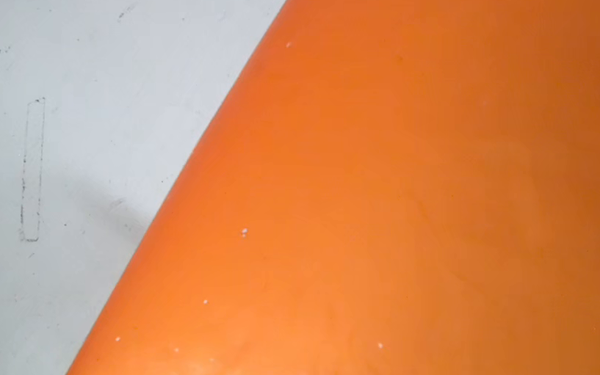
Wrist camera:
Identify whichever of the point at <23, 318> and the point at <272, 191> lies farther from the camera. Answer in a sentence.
Between the point at <23, 318> and the point at <272, 191>, the more distant from the lens is the point at <23, 318>.
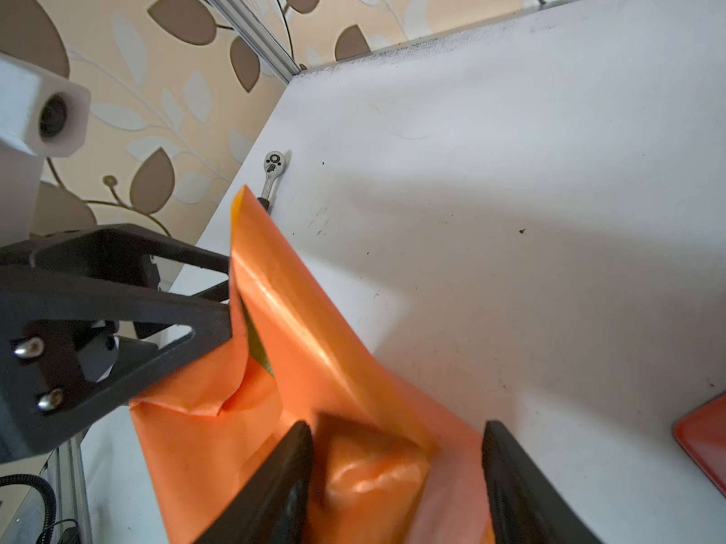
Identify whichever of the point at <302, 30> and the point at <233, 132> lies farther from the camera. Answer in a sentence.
Between the point at <302, 30> and the point at <233, 132>, the more distant from the lens is the point at <233, 132>.
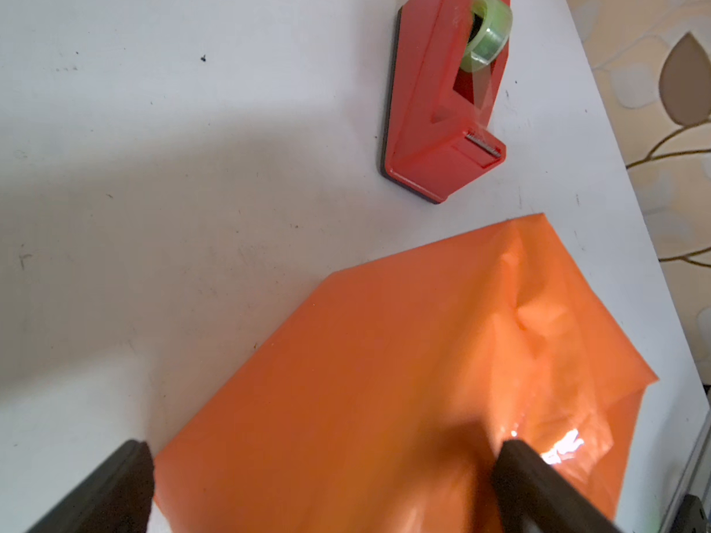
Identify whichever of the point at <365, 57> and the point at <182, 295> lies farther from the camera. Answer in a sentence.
Between the point at <365, 57> and the point at <182, 295>, the more distant from the lens is the point at <365, 57>.
